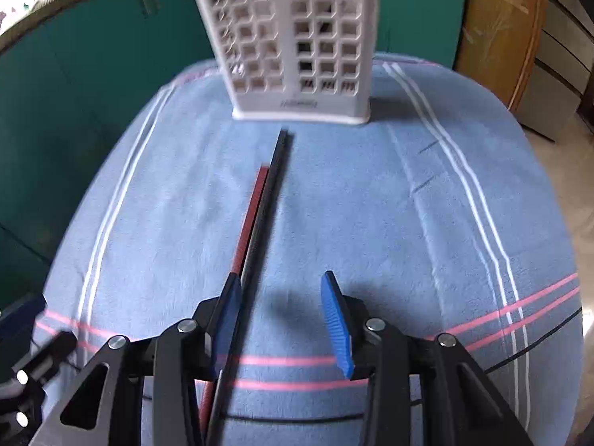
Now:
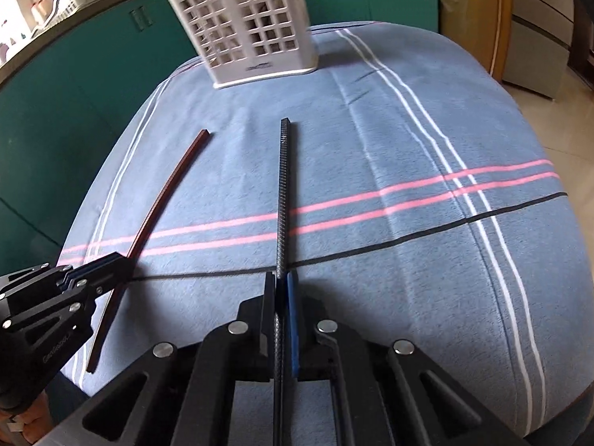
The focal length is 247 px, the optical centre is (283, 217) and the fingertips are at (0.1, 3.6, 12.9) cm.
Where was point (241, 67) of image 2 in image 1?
[275, 100]
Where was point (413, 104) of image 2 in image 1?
[478, 203]
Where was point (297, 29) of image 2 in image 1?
[362, 68]
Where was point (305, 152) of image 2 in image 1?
[366, 268]
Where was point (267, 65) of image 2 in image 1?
[310, 105]
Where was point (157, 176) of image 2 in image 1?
[160, 252]
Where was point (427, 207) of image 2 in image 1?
[481, 350]
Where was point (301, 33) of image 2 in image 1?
[366, 74]
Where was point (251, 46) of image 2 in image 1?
[297, 78]
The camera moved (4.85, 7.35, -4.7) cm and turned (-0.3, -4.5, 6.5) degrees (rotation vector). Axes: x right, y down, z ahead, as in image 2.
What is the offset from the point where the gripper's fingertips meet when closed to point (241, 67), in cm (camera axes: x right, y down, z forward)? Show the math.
Match in image 1: (275, 100)
Lens distortion: too large to triangulate
Estimated depth: about 25.8 cm
Right of the camera: about -5.1 cm
Down from the camera: about -18.2 cm
From the fingertips = (right, down, depth) - fingertips = (-5.1, -18.2, 25.8) - (0.1, 3.6, 12.9) = (-5.2, -21.8, 12.9) cm
Would closing now pinch that exact spot? no
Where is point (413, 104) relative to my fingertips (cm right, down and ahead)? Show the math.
Match in image 1: (478, 203)
Lens distortion: too large to triangulate
Estimated depth: about 18.7 cm
Right of the camera: about 12.0 cm
Down from the camera: about -10.3 cm
From the fingertips = (right, down, depth) - fingertips = (12.0, -10.3, 18.7) - (0.1, 3.6, 12.9) = (11.9, -13.9, 5.8) cm
Would closing now pinch that exact spot? no
